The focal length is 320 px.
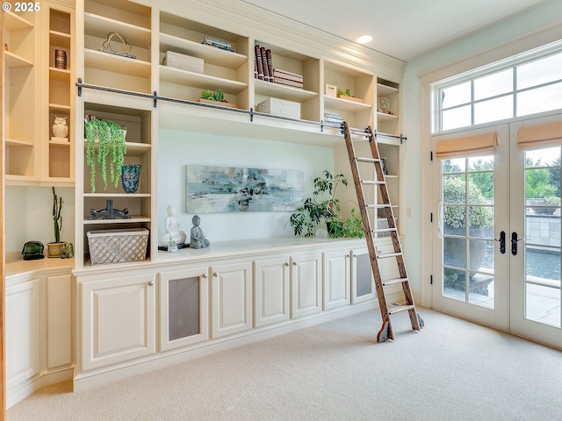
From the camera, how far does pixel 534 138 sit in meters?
2.82

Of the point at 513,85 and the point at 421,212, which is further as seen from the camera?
the point at 421,212

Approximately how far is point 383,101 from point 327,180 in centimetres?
128

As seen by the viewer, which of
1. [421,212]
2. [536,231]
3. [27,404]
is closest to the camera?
[27,404]

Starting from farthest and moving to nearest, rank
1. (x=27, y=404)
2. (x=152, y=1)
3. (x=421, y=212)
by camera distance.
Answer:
(x=421, y=212) > (x=152, y=1) > (x=27, y=404)

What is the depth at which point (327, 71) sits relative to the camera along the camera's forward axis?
3799 mm

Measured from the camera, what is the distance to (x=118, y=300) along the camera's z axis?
2307 mm

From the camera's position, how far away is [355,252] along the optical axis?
3.59 meters

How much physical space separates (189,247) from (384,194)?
84.8 inches

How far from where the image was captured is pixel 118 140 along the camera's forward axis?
2330 mm

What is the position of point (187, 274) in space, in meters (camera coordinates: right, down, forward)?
(-0.76, 0.53, 2.57)

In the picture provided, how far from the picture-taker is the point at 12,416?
6.30ft

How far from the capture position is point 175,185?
3.11 m

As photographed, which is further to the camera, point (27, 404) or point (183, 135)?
point (183, 135)

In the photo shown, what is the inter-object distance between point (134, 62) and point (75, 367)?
231 cm

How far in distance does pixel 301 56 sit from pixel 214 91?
1068 mm

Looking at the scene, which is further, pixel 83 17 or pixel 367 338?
pixel 367 338

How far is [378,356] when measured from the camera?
104 inches

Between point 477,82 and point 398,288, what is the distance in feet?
8.49

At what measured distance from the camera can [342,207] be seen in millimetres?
4207

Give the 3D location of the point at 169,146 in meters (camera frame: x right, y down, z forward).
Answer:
(-1.09, -0.62, 3.07)

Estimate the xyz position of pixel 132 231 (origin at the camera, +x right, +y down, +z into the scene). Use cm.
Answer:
(-116, 16, 247)

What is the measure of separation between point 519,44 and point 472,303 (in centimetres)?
260
